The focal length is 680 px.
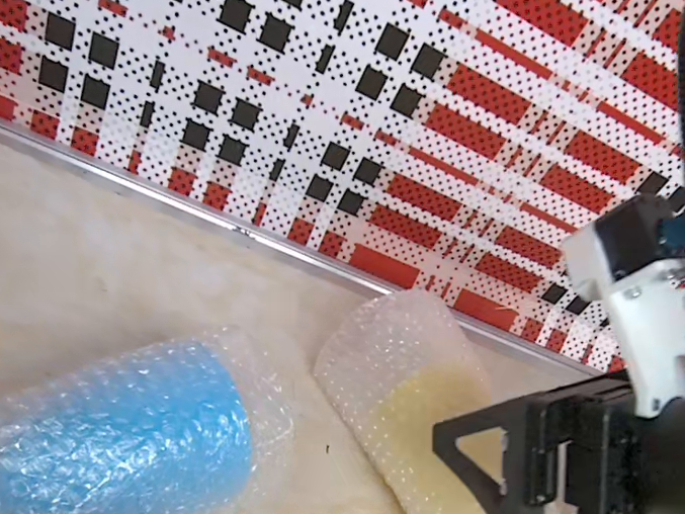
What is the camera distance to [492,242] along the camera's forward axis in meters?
0.646

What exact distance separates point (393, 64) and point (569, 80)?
0.137 m

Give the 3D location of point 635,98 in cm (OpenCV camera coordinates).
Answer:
(23.3, -11.2, 55.5)

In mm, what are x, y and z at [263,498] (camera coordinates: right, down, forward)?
(-48, 139, 402)

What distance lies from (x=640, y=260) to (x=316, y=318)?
0.939ft

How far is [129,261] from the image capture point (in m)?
0.496

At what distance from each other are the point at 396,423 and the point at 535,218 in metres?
0.287

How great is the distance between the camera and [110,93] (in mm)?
569

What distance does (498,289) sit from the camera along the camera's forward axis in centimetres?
68.0

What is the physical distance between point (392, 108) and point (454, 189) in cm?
9.2

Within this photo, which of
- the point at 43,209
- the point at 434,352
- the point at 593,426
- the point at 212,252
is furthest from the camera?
the point at 212,252

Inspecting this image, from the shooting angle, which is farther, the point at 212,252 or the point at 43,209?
the point at 212,252

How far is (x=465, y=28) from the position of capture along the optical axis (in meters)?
0.530

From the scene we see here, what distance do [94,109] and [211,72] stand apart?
0.102m

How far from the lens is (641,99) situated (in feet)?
1.825

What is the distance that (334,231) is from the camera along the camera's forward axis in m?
0.643

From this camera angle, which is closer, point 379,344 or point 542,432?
point 542,432

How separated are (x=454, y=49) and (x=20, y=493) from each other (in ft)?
1.354

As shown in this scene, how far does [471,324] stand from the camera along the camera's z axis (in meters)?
0.672

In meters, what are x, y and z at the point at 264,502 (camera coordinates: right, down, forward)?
(-0.047, 0.141, 0.399)

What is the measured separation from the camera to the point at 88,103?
1.881 feet

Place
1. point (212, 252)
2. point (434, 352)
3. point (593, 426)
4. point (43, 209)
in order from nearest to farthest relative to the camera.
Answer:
point (593, 426) < point (434, 352) < point (43, 209) < point (212, 252)
